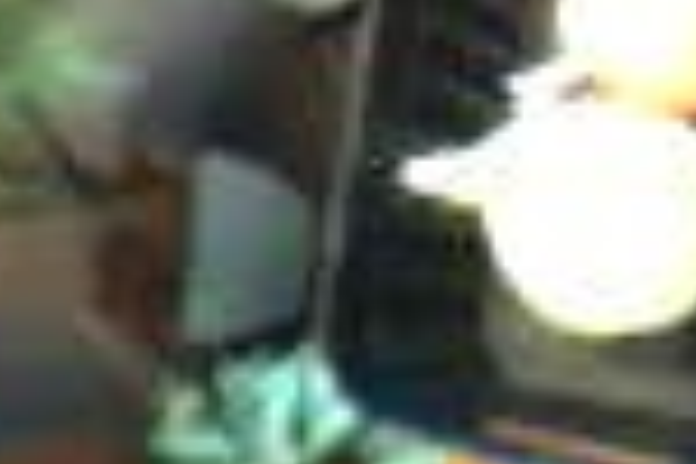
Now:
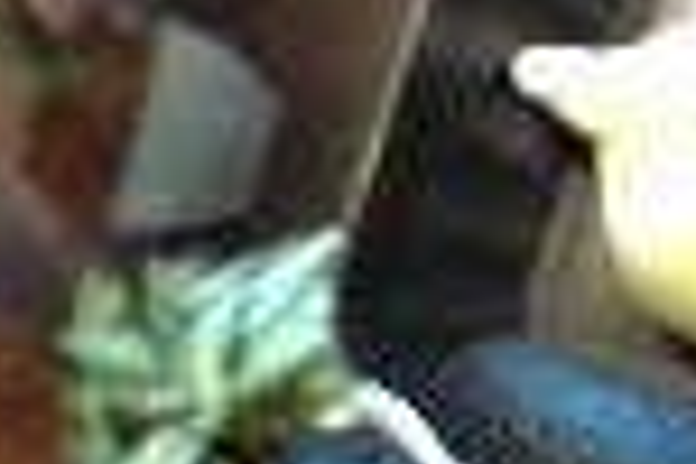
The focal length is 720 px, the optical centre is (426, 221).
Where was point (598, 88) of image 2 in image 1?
[469, 173]
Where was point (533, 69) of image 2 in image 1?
[440, 159]
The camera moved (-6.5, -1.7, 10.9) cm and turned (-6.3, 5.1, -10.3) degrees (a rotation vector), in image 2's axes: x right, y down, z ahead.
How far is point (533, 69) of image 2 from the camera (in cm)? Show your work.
In image 1: (440, 159)
Lens distortion: small
With the camera's turn undone = (440, 159) rotated by (6.3, -5.1, 10.3) degrees = (394, 76)
Shift in x = 394 − 533 = -139 px
Pixels from centre = 394 − 426 = -32 px
Depth = (focal length × move right − pixels from centre × move ahead) / shift = (720 × (-6.5) − (-32) × 10.9) / (-139) = (-4680 − (-348.8)) / (-139) = -4331.2 / (-139) = 31.2 cm
